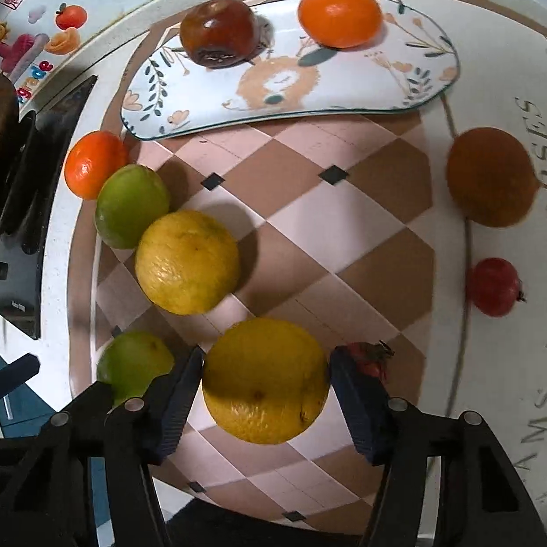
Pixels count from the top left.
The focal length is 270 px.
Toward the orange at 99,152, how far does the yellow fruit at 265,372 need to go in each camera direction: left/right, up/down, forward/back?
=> left by 13.8 cm, up by 14.2 cm, forward by 7.6 cm
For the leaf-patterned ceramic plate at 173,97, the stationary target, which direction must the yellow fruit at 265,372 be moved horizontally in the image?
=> left
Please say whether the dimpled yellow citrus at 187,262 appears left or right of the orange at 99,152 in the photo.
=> right
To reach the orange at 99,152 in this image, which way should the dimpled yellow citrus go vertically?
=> up
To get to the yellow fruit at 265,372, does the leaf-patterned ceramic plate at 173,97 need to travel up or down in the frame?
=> down
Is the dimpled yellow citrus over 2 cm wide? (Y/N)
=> Y
